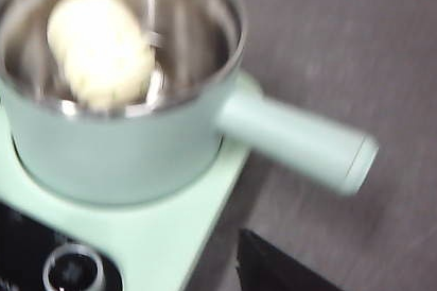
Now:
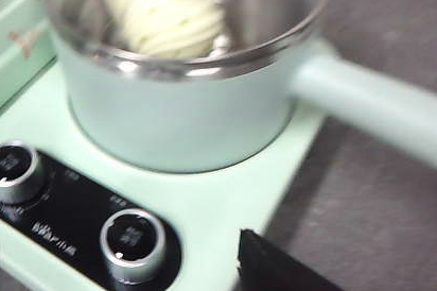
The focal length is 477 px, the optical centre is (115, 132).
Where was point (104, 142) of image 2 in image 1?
[47, 180]
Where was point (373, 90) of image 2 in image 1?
[288, 127]
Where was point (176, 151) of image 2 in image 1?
[115, 187]
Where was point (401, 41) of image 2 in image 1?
[322, 74]
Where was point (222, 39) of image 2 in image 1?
[155, 78]
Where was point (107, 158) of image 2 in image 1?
[51, 195]
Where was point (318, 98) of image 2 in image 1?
[241, 133]
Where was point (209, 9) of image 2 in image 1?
[143, 51]
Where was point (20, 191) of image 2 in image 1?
out of view
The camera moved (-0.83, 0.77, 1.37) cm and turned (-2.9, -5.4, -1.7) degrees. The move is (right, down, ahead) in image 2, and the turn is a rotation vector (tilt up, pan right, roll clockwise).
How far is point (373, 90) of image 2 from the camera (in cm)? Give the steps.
Same point in image 1: (288, 127)
Lens distortion: small
Without the rotation = (288, 127) rotated by (2.9, 5.4, 1.7) degrees = (342, 108)
Parallax in x = 342 − 373 = -31 px
Pixels from centre = 342 − 115 = 227 px
Depth = (focal length × move right − pixels from centre × move ahead) ÷ parallax = (477 × (-0.83) − 227 × 1.37) ÷ (-31) = (-395.91 − 310.99) ÷ (-31) = -706.9 ÷ (-31) = 22.8 cm
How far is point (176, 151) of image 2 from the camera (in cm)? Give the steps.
Same point in image 1: (115, 187)
Lens distortion: small
Without the rotation = (115, 187) rotated by (2.9, 5.4, 1.7) degrees = (159, 163)
Parallax in x = 159 − 176 = -17 px
Pixels from centre = 159 − 115 = 44 px
Depth = (focal length × move right − pixels from centre × move ahead) ÷ parallax = (477 × (-0.83) − 44 × 1.37) ÷ (-17) = (-395.91 − 60.28) ÷ (-17) = -456.19 ÷ (-17) = 26.8 cm
